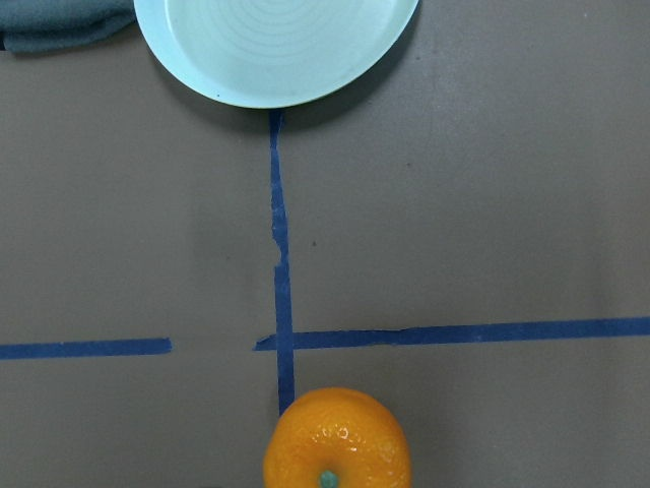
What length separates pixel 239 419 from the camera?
282 mm

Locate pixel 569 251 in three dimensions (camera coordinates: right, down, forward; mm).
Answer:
(137, 5, 265)

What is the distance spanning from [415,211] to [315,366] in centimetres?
10.9

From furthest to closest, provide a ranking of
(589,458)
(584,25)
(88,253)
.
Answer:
1. (88,253)
2. (584,25)
3. (589,458)

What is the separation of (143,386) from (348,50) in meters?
0.245

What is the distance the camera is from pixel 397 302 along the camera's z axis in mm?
275

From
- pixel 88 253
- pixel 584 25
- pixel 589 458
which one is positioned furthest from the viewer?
pixel 88 253

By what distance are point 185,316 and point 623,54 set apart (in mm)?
304

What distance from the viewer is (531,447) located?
25.7 cm

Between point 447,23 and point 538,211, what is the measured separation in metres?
0.128

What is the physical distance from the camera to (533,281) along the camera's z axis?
0.266 m

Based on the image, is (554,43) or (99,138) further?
(99,138)

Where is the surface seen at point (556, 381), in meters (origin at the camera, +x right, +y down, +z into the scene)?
(0.127, 0.077, 0.259)

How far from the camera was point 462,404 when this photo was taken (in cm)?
26.4

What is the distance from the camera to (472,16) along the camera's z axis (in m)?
0.287

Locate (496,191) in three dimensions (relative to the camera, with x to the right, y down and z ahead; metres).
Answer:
(0.099, -0.030, 0.274)

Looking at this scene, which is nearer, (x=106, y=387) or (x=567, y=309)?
(x=567, y=309)

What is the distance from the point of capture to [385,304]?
276mm

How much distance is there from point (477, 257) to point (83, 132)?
269mm

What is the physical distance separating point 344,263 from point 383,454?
108 mm

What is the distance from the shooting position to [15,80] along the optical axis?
0.330 m

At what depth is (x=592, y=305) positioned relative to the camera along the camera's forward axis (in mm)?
260

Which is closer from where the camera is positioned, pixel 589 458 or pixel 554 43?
pixel 589 458
